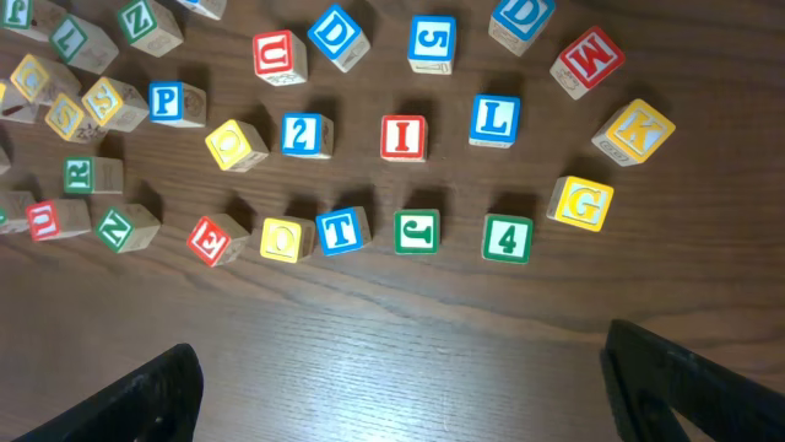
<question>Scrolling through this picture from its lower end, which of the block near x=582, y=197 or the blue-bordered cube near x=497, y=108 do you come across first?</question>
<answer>the block</answer>
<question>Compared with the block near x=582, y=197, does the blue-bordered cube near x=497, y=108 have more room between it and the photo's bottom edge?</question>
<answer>yes</answer>
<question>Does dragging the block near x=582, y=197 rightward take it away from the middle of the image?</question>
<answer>yes</answer>
